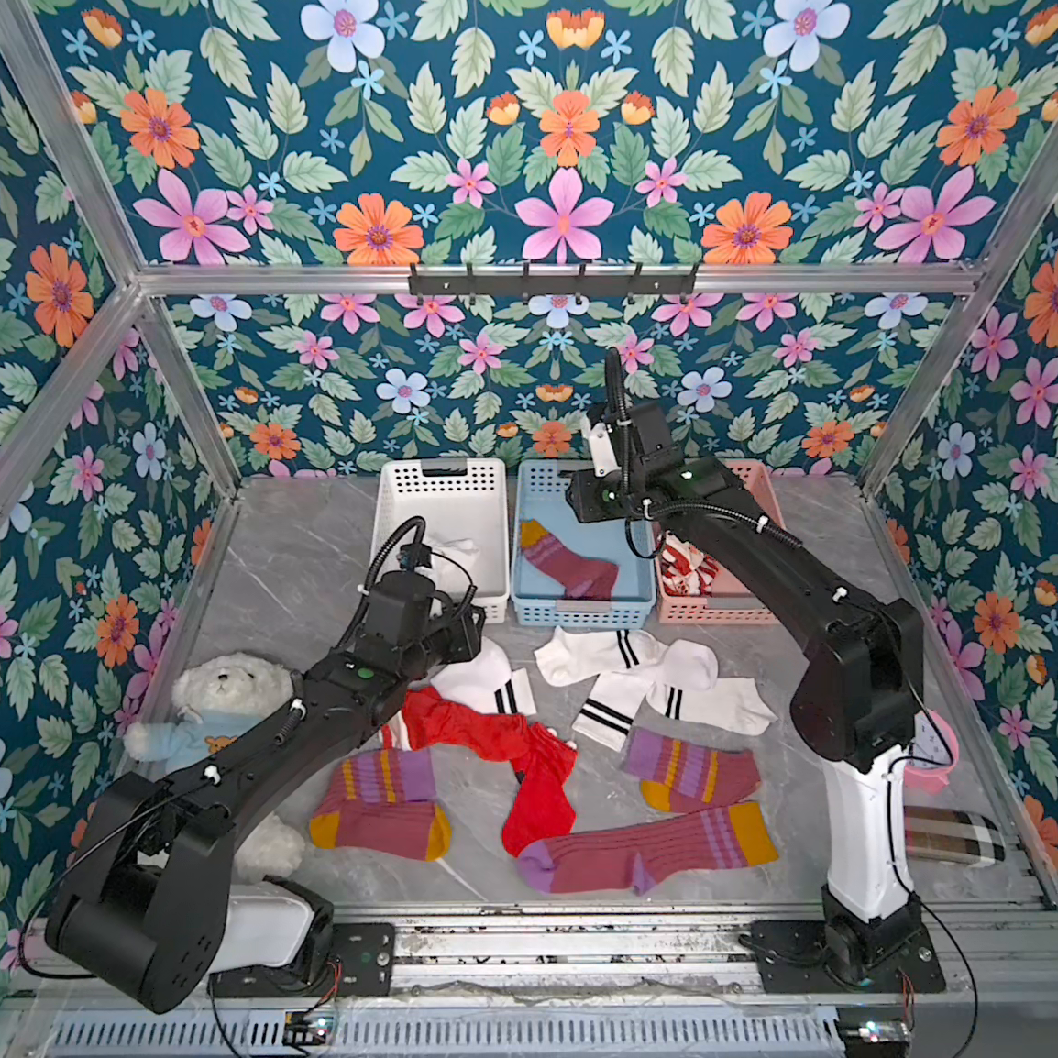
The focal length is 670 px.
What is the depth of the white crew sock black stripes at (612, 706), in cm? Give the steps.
True size ≈ 11.1 cm
Edges: (595, 741), (630, 672)
Size in the image = √((630 - 595)² + (741 - 672)²) = 77 px
Depth = focal length · true size / size in the image = 670 · 11.1 / 77 = 96.6 cm
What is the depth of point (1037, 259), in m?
0.88
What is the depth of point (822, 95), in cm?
78.5
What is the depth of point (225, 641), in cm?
102.4
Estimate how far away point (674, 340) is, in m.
1.05
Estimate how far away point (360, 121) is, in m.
0.80
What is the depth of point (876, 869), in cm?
61.9
